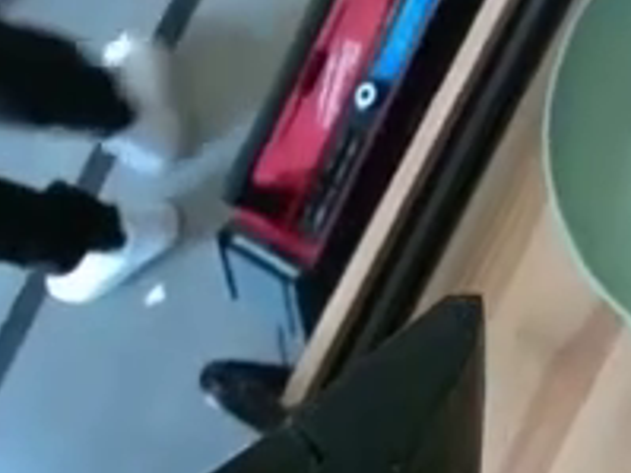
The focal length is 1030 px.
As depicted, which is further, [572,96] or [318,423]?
[572,96]

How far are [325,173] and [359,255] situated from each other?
65.1 cm

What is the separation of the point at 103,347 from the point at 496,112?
156.4cm

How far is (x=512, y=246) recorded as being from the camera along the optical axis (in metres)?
0.457

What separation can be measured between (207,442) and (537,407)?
53.19 inches

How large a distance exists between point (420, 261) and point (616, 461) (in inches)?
5.06

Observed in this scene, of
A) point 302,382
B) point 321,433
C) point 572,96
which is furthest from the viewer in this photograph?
point 302,382

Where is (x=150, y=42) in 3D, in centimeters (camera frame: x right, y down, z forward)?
(-30.2, -37.1, 204.5)

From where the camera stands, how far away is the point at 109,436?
1887mm

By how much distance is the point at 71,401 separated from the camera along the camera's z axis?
77.50 inches

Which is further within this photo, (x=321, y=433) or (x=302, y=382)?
(x=302, y=382)

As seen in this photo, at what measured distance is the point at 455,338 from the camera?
0.302 ft

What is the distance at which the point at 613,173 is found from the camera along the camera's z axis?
416mm

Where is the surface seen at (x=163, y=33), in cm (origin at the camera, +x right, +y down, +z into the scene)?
(-27.8, -38.7, 203.3)

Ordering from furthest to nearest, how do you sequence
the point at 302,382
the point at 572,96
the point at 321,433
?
the point at 302,382 → the point at 572,96 → the point at 321,433

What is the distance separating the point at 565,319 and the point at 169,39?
1675 mm

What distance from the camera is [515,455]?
0.436 metres

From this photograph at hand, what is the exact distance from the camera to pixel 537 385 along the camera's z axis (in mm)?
435

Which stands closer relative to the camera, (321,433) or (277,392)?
(321,433)

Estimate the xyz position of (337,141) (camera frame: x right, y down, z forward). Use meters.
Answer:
(0.028, -0.104, 1.142)

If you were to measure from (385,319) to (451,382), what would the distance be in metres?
0.399

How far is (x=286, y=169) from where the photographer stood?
116.2 centimetres

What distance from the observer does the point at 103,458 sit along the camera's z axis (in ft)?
6.191
